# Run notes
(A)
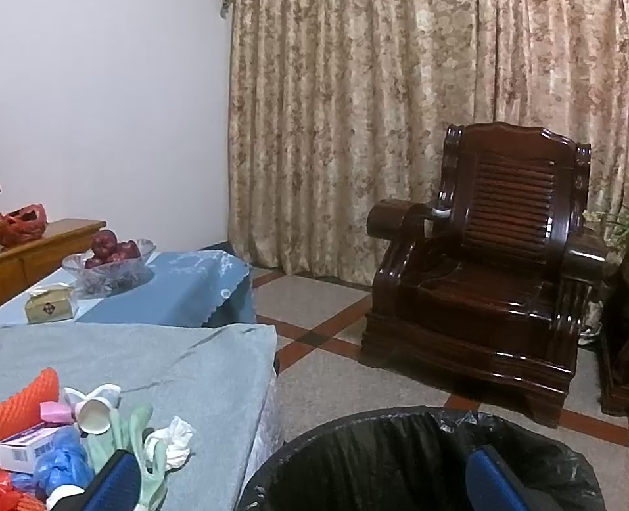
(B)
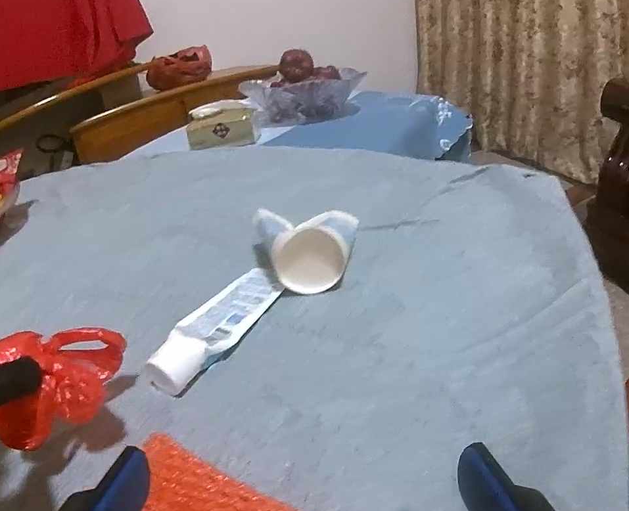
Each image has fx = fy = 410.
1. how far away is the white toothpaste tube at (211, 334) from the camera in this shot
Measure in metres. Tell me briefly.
That's 0.25 m.
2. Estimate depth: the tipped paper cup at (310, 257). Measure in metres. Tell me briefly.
About 0.28 m.
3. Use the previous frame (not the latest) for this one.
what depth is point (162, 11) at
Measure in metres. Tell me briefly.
Estimated at 2.12 m.
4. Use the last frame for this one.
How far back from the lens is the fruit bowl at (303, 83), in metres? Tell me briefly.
I'd say 0.73 m.
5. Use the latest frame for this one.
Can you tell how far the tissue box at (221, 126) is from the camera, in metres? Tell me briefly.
Depth: 0.66 m.
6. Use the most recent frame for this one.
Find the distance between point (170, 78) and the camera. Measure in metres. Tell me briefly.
It's 1.34 m away.
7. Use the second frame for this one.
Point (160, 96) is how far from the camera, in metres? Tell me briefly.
Roughly 1.27 m.
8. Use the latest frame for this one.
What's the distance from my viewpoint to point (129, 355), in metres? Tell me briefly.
The depth is 0.26 m.
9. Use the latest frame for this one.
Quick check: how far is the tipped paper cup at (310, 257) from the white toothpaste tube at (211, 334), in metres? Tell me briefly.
Close to 0.09 m.
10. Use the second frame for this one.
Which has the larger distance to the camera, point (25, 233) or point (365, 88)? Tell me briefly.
Point (365, 88) sits farther back.
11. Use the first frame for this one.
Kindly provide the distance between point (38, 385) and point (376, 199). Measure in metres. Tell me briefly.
That's roughly 2.10 m.
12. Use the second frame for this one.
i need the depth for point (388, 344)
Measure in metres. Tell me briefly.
0.24 m.
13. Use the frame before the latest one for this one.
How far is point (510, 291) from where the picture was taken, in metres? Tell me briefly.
1.38 m or so.
